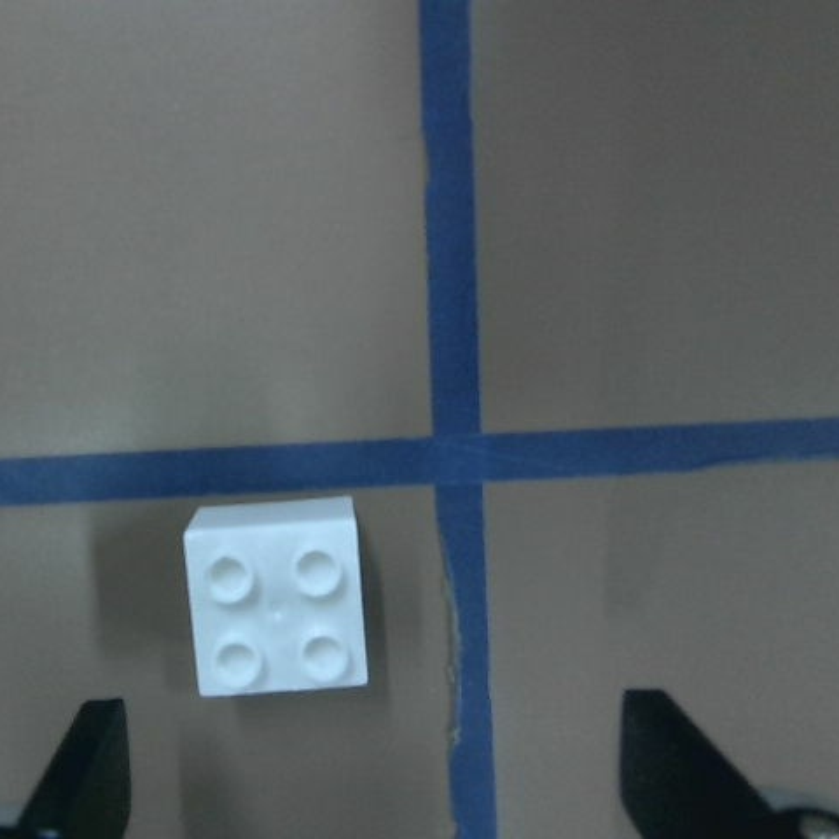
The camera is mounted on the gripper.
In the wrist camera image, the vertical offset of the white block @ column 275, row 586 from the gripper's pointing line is 3 cm up.
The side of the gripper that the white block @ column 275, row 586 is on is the left.
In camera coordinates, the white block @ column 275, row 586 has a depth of 15 cm.
